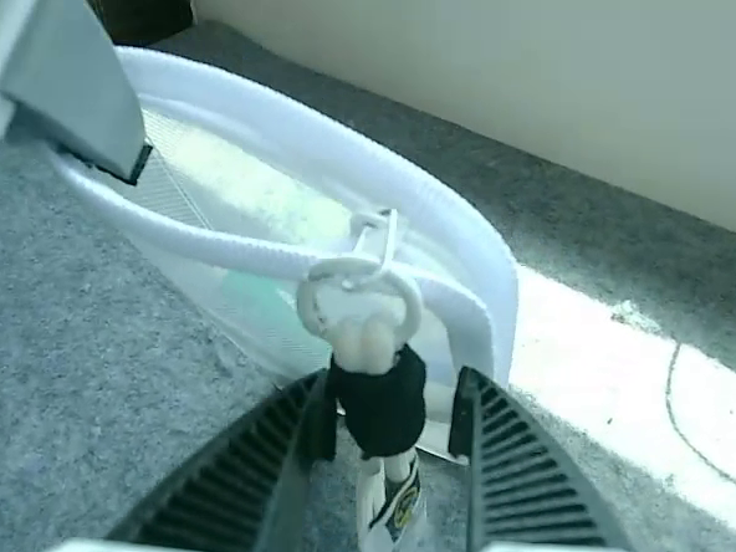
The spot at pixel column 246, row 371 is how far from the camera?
32.7 cm
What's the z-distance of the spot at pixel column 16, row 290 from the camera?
37.7 cm
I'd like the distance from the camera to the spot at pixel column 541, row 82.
44.6 cm
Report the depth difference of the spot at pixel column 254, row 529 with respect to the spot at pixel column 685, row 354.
-24.8 cm
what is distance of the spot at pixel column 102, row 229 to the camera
42.1 cm
